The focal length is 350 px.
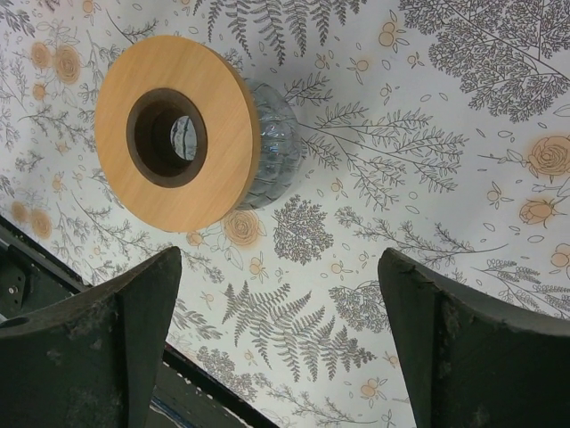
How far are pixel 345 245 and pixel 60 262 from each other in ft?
1.23

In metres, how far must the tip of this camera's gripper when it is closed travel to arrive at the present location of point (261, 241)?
0.18

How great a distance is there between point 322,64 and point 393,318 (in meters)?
0.21

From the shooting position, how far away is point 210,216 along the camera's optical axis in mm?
217

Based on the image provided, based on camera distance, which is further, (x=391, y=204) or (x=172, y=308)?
(x=391, y=204)

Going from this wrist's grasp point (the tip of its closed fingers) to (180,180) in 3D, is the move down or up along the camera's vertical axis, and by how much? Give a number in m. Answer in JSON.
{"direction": "up", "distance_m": 0.039}

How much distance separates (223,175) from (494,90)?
19.5 centimetres

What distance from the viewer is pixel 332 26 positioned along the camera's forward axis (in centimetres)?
26.8

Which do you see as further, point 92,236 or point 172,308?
point 92,236

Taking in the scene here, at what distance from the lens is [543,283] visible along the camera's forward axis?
25.3 cm

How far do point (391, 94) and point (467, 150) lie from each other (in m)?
0.07

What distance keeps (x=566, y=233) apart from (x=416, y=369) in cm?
20.7

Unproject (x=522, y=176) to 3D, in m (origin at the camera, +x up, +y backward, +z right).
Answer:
(0.028, -0.244, 0.169)

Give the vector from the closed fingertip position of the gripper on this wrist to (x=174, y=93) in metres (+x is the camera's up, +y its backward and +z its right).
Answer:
(0.090, -0.057, -0.063)

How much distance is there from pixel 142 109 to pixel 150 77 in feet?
0.07

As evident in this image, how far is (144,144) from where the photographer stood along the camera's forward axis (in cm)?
22.9

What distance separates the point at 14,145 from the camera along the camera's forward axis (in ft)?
1.41

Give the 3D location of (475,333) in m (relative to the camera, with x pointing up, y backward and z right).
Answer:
(-0.026, -0.076, 0.042)

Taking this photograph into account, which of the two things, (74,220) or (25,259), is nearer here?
(74,220)

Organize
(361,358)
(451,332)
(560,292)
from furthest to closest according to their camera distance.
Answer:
1. (361,358)
2. (560,292)
3. (451,332)

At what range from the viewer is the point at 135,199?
0.771ft

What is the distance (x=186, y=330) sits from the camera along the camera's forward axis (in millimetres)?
391

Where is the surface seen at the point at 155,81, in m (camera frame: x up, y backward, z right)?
(0.081, -0.210, -0.078)

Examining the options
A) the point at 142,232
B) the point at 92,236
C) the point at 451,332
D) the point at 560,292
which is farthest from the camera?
the point at 92,236

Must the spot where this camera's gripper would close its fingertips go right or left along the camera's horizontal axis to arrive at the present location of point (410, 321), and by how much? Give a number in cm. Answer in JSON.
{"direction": "right", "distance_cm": 4.4}

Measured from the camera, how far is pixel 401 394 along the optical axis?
313 millimetres

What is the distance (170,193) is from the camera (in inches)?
8.83
